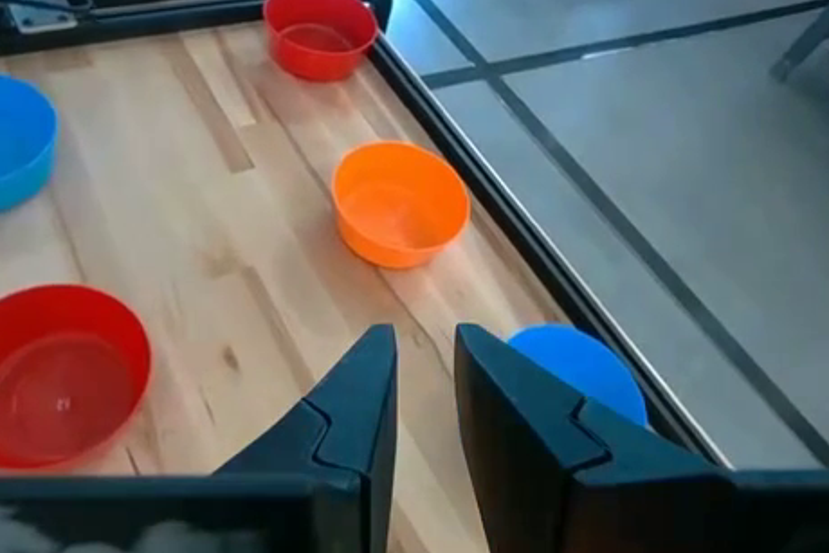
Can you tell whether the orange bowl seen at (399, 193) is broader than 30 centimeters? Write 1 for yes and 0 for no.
0

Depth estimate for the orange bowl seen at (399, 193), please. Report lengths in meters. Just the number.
0.546

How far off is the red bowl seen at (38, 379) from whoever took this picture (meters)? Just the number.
0.386

